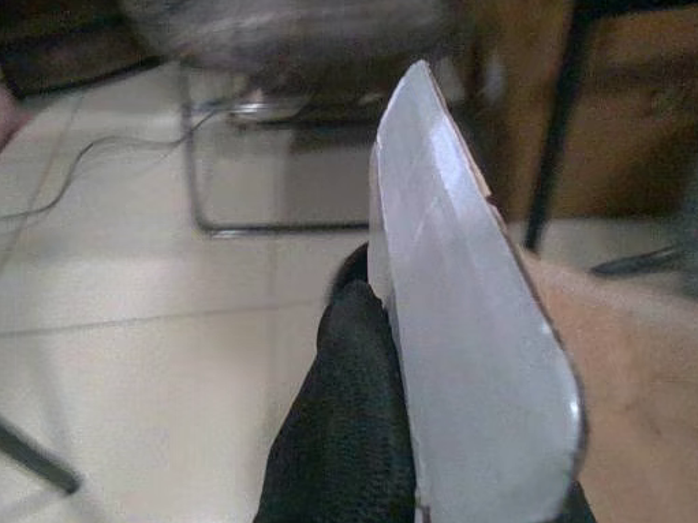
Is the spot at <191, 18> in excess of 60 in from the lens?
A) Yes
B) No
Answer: B) No
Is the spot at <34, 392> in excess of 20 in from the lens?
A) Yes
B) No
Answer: A) Yes
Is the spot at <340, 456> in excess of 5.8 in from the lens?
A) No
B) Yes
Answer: A) No
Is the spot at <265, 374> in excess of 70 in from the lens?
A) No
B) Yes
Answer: A) No
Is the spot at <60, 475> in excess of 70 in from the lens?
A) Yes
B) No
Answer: B) No
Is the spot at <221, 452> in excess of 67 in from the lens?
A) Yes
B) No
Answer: B) No
